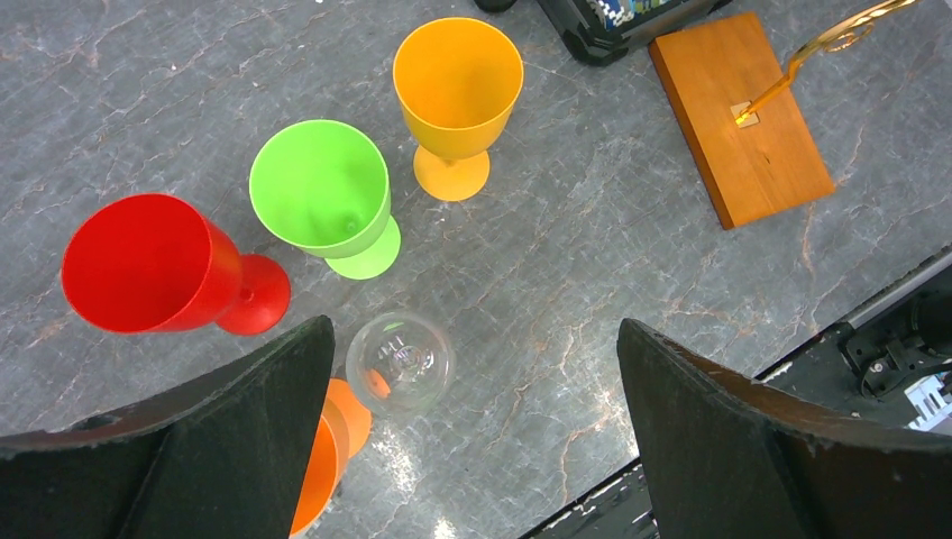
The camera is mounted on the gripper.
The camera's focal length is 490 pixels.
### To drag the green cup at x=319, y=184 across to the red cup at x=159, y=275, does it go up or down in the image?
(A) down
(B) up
A

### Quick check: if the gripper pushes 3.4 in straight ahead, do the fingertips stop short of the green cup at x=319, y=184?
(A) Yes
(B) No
A

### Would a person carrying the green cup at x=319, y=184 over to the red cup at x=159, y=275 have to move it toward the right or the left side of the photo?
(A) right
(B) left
B

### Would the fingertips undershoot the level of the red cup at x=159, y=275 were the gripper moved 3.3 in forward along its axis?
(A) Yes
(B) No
A

